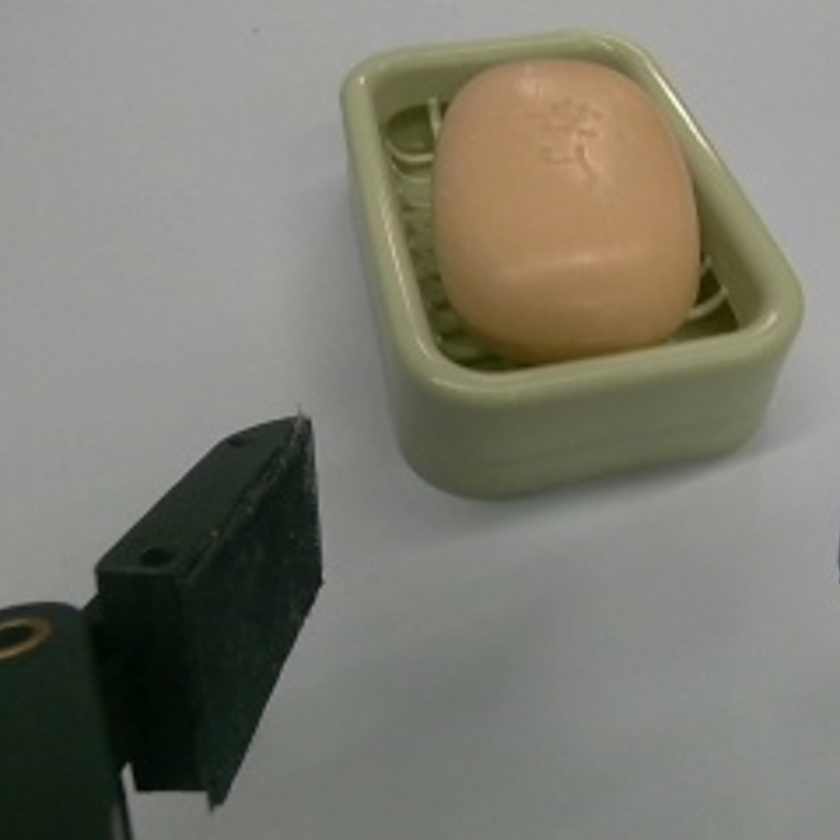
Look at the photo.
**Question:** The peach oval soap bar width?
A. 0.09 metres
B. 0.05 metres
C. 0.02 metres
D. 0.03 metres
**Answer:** B

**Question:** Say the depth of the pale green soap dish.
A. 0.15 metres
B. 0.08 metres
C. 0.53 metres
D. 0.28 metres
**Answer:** A

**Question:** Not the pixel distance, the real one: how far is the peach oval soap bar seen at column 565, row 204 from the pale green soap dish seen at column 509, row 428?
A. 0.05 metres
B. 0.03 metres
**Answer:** A

